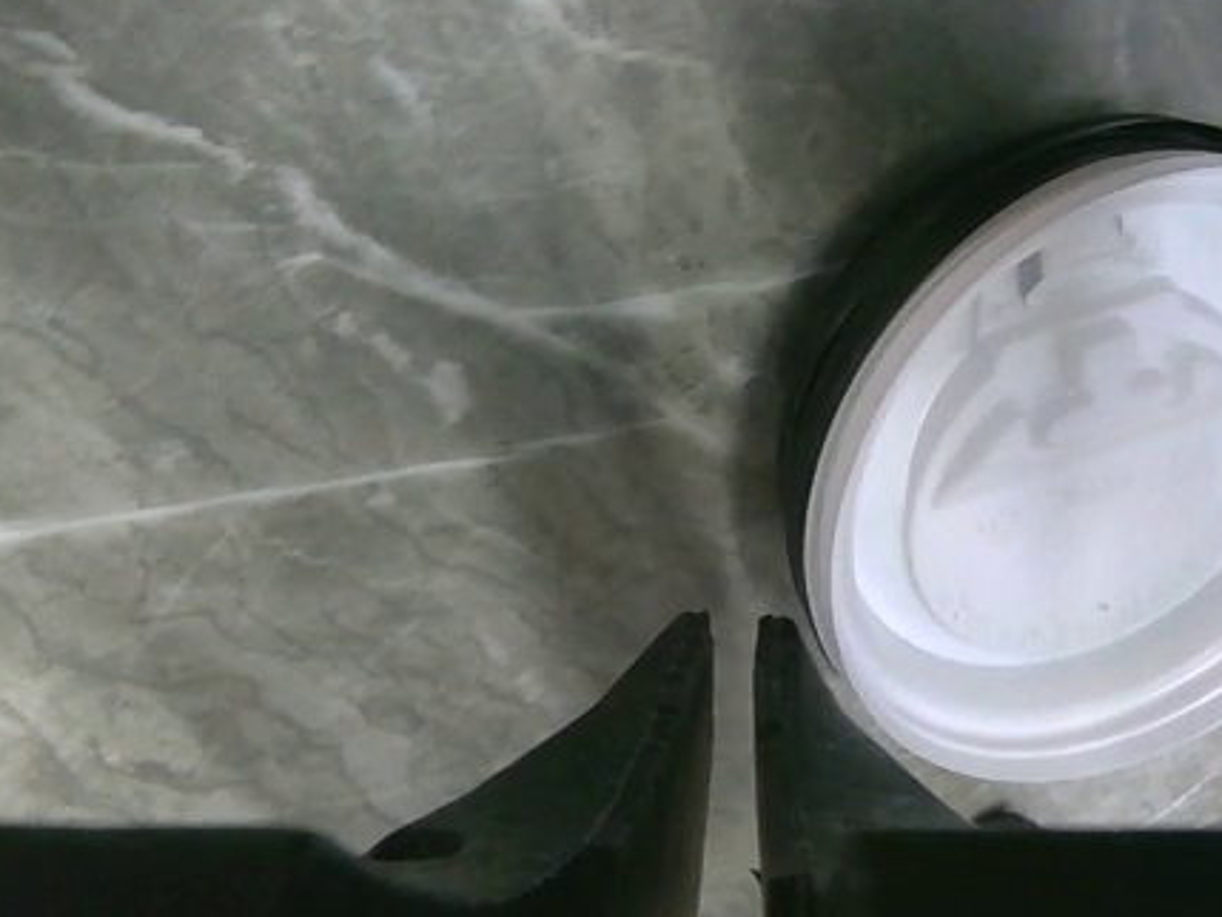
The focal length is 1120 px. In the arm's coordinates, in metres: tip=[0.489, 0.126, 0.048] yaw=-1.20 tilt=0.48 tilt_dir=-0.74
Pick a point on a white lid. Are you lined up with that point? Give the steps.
White lid: at (1137, 445)
Spot straight below the gripper: (652, 511)
Offset right in the picture: about 0.078 m
Offset up in the picture: about 0.000 m
Picture right, in the arm's axes = (cos(yaw), sin(yaw)) = (cos(-1.20), sin(-1.20)) = (0.362, -0.932)
Picture up, in the arm's axes = (-sin(yaw), cos(yaw)) = (0.932, 0.362)
Move = offset right * picture right + offset up * picture up = 0.078 * (0.362, -0.932) + 0.000 * (0.932, 0.362) = (0.028, -0.073) m
Target = tip + move = (0.489, 0.126) + (0.028, -0.073) = (0.517, 0.053) m
Length of the move = sqrt(0.028^2 + (-0.073)^2) = 0.078 m
Lined up (within 0.02 m)? 0.078 >= 0.02, so no
